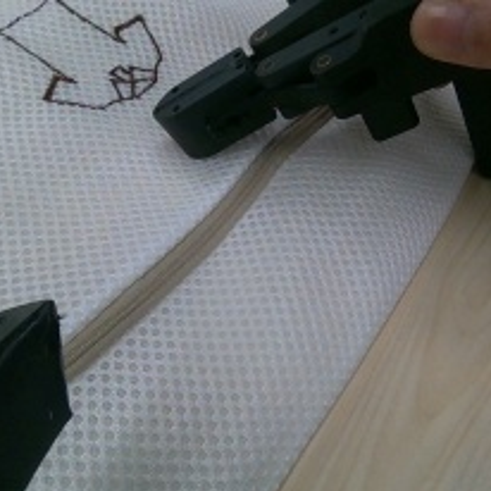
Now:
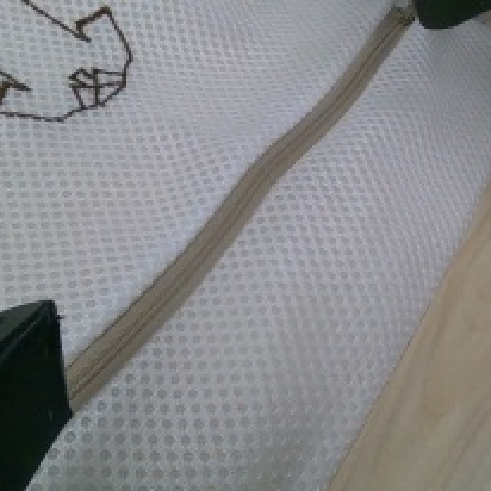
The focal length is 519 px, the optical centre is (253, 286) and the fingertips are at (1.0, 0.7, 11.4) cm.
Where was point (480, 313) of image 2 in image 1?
[469, 320]
